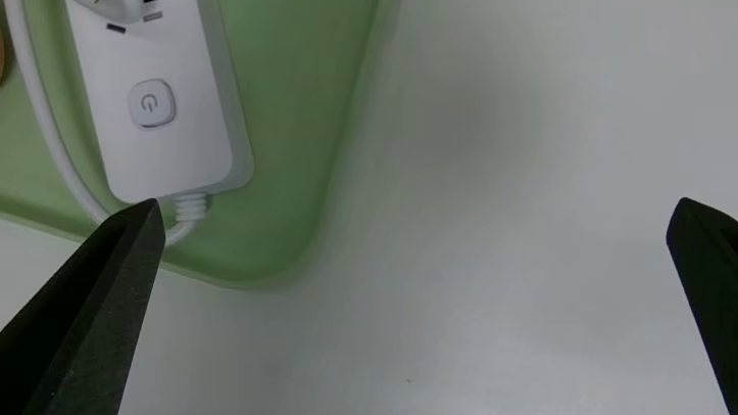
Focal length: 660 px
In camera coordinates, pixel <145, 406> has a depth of 27 cm.
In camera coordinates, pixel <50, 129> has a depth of 24 cm.
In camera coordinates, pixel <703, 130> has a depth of 25 cm.
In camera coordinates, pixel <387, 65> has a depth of 26 cm.
